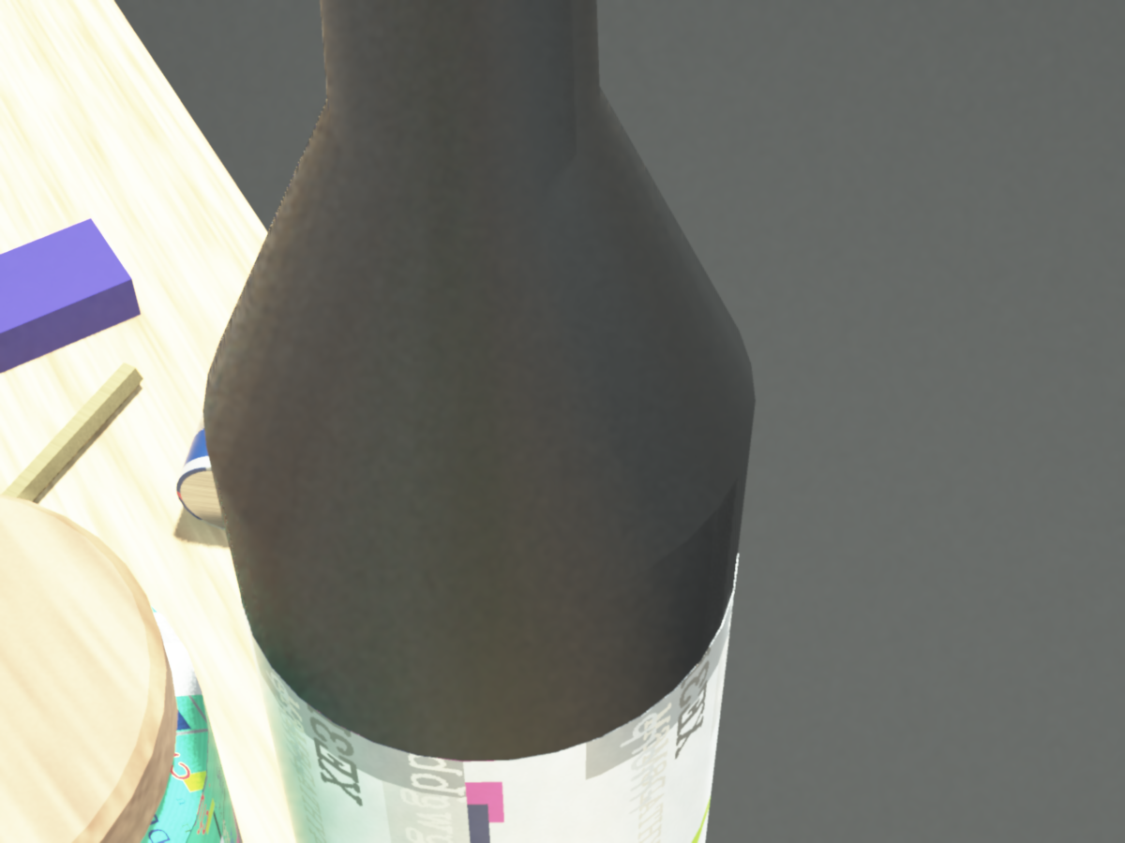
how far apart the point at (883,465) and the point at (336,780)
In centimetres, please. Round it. 102 cm
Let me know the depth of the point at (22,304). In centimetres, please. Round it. 51 cm
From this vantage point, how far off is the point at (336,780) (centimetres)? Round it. 29 cm
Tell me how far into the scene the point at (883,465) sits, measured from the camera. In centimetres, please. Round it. 127 cm
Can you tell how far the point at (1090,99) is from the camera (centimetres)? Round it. 151 cm
